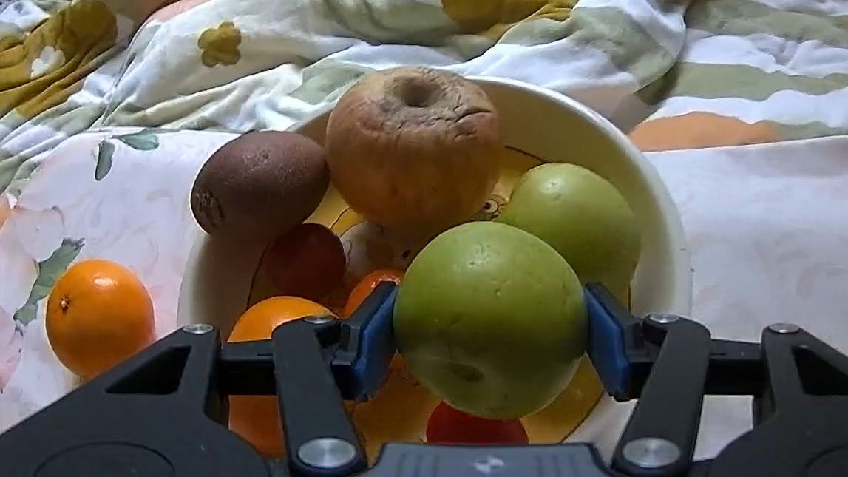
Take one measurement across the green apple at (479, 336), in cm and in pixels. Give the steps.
Real span: about 4.3 cm
Edges: (437, 393), (547, 245)
Span in pixels = sqrt((547 - 437)^2 + (393 - 245)^2) = 184 px
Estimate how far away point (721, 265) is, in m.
0.215
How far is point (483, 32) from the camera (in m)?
0.612
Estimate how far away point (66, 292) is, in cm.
18.8
